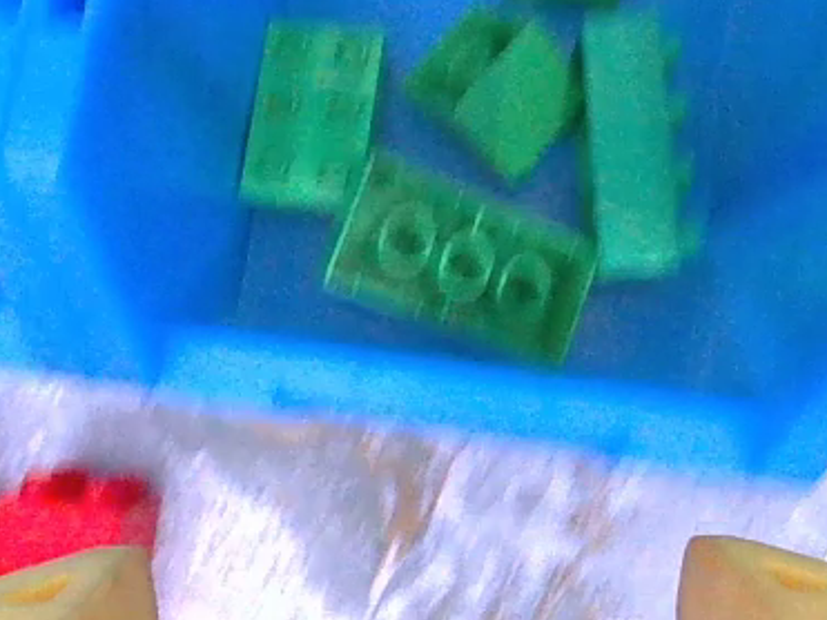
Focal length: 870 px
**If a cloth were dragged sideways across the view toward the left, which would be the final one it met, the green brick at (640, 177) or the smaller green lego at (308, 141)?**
The smaller green lego.

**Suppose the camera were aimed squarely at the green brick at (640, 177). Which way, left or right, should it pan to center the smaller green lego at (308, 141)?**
Left.

